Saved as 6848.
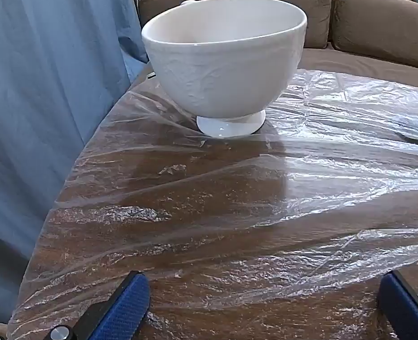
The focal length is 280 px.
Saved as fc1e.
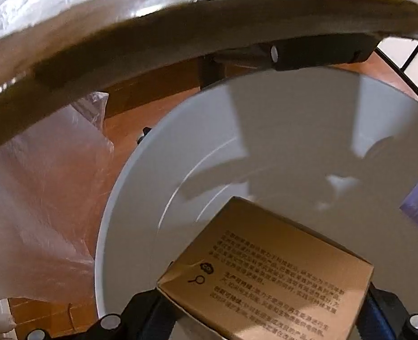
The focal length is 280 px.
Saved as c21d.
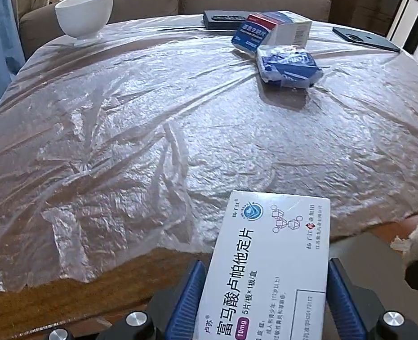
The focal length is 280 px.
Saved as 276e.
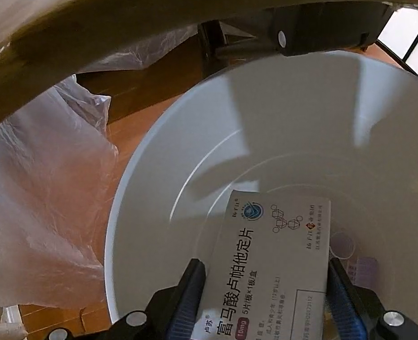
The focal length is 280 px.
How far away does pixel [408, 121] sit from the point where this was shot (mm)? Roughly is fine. Approx. 174 millimeters.
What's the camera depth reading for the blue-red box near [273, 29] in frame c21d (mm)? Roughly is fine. Approx. 281 millimeters.
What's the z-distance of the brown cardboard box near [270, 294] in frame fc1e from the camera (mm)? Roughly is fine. Approx. 70 millimeters.
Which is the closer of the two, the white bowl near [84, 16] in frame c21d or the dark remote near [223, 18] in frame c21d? The white bowl.
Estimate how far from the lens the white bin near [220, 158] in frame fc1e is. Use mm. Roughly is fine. Approx. 188 millimeters.
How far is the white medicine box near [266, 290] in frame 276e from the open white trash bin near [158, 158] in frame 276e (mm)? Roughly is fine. Approx. 101 millimeters.
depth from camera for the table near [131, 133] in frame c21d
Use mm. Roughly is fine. Approx. 204 millimeters.
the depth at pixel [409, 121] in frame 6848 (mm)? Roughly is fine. Approx. 153 millimeters.
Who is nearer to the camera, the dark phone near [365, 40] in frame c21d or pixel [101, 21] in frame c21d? Pixel [101, 21] in frame c21d.
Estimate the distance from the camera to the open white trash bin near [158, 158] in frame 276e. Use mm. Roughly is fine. Approx. 167 millimeters.
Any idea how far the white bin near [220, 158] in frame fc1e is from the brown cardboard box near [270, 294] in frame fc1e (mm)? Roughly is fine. Approx. 126 millimeters.
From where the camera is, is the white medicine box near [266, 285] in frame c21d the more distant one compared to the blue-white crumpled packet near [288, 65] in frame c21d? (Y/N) N.
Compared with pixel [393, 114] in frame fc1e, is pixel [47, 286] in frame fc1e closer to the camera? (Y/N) N.
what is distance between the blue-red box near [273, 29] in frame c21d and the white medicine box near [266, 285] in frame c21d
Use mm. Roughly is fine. Approx. 279 millimeters.
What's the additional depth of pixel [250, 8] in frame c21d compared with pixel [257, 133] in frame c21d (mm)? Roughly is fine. Approx. 1184 millimeters.
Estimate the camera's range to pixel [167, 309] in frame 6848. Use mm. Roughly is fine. Approx. 101 millimeters.
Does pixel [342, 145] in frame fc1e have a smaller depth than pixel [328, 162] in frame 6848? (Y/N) N.
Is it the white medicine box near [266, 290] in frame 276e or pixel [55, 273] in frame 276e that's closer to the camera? The white medicine box near [266, 290] in frame 276e.
